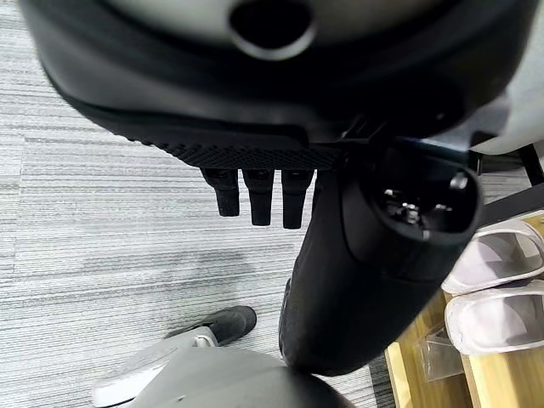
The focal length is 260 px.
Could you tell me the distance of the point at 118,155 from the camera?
0.565m

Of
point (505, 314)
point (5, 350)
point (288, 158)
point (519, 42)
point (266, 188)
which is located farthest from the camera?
point (5, 350)

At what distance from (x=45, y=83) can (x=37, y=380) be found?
0.592 meters

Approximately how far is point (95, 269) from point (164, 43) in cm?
61.7

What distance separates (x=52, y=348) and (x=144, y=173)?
379 millimetres

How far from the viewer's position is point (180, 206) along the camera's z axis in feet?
1.894

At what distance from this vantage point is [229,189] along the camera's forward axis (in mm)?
139

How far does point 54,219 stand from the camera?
1.705 feet

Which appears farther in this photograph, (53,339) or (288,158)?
(53,339)

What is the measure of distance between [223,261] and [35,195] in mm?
394

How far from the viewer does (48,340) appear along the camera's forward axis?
0.486 meters

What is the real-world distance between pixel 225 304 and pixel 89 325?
0.261 metres

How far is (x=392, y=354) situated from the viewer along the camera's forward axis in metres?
0.554

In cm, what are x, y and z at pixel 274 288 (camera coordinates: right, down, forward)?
(-2.1, 17.5, 59.7)

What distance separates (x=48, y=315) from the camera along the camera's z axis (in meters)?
0.493

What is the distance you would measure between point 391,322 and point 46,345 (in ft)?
2.219

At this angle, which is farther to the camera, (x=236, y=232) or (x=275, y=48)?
(x=236, y=232)

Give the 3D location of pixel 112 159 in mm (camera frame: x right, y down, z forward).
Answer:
(-370, -115, 561)

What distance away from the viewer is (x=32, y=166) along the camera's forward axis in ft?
1.713

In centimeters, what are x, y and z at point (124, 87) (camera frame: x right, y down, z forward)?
(-2.9, -2.3, 4.8)

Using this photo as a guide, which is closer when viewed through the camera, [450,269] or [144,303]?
[450,269]

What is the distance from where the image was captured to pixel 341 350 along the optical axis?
2.74 inches

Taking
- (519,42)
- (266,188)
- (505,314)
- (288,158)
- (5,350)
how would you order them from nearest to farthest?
1. (519,42)
2. (288,158)
3. (266,188)
4. (505,314)
5. (5,350)
